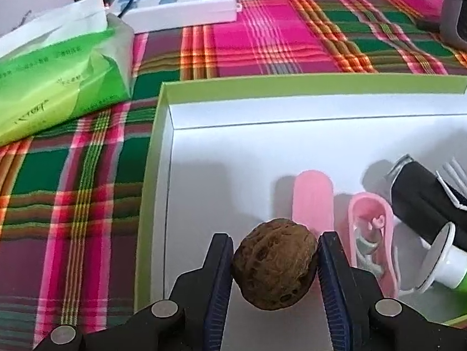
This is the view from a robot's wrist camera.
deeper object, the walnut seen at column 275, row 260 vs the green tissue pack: the green tissue pack
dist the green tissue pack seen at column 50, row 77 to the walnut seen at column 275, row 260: 203 millimeters
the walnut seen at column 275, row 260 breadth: 27 millimeters
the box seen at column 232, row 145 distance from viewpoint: 198 millimeters
